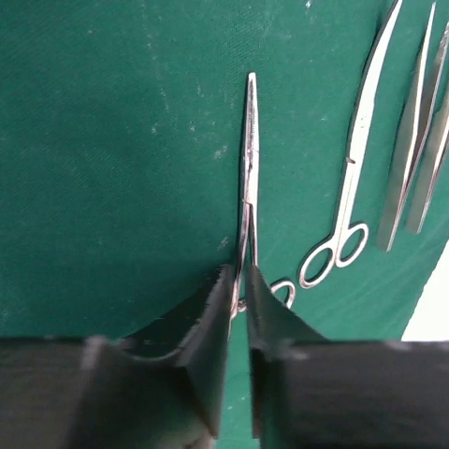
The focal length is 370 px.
**Question:** Looking at the gripper, is the green cloth at [97, 119] off to its left or its right?
[a] right
[b] left
**Answer:** b

**Question:** Estimate how far from the lens the green cloth at [97, 119] is.
[a] 8.8 centimetres
[b] 16.1 centimetres
[c] 54.0 centimetres
[d] 29.5 centimetres
**Answer:** a

